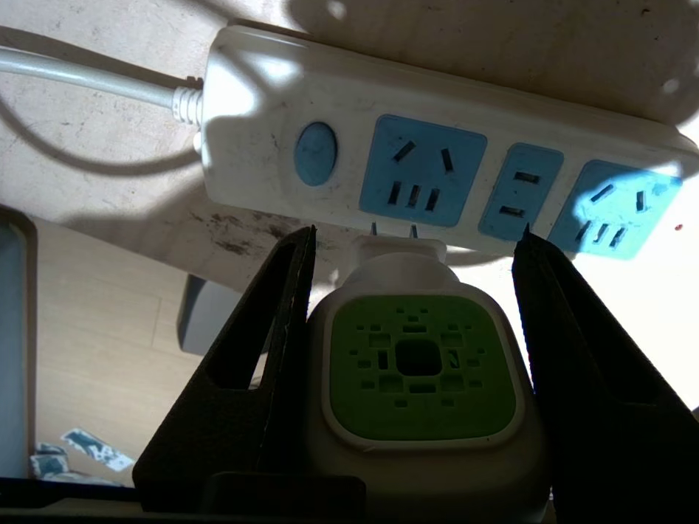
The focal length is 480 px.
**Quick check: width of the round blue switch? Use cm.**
approximately 1.3 centimetres

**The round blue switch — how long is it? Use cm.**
approximately 2.1 centimetres

